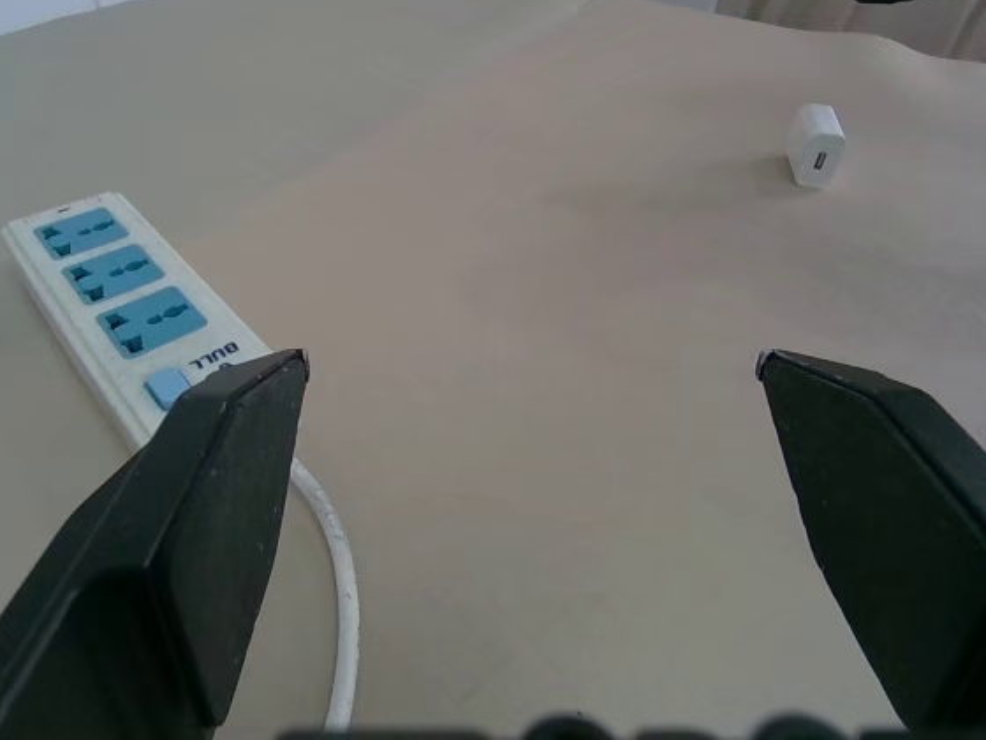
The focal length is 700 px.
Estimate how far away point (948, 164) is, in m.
0.479
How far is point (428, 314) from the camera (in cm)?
33.4
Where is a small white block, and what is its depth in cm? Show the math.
Location: (816, 143)
Opposite edges: (816, 104), (816, 189)
Size in pixels = 189 − 104 = 85 px
Actual size ≈ 5.5 cm
Depth = focal length × actual size / size in pixels = 700 × 5.5 / 85 = 45.3 cm
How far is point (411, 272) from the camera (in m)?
0.360
